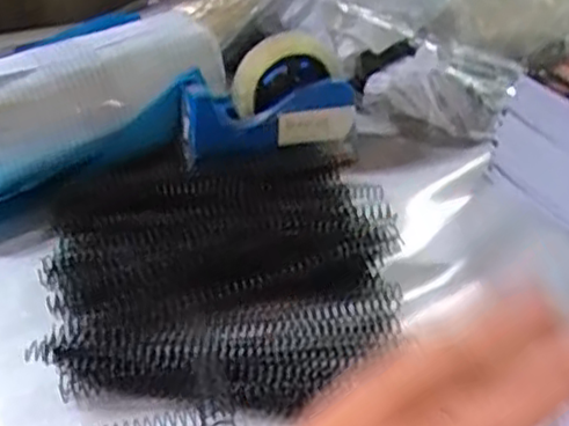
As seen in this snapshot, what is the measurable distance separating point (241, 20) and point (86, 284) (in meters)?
0.383

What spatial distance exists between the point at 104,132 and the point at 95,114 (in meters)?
0.018

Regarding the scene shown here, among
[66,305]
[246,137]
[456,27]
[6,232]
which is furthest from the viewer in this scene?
[456,27]

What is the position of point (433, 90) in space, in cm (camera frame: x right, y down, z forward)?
(14.0, -11.5, 73.4)

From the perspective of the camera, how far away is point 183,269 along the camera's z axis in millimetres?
551

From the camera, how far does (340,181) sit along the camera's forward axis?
0.694 metres

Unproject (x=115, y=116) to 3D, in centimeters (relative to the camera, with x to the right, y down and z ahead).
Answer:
(-15.0, -8.6, 68.3)

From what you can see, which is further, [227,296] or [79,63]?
[79,63]

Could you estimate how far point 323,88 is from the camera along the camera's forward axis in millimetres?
696

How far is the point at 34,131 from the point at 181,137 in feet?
0.413

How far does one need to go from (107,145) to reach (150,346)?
0.232m

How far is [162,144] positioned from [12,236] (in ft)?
0.499

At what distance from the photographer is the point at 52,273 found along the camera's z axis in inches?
21.94

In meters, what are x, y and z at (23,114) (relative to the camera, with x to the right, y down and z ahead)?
(-0.216, -0.082, 0.635)

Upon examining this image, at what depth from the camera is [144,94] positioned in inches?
27.11

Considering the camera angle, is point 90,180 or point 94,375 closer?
point 94,375

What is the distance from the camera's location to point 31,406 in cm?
47.3

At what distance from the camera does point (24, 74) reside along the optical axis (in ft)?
2.058

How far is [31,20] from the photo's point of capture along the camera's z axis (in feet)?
3.418

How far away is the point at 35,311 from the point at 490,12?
52.1 centimetres

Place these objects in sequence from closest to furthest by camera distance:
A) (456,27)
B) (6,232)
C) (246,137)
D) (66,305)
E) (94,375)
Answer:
(94,375)
(66,305)
(6,232)
(246,137)
(456,27)

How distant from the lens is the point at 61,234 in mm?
606
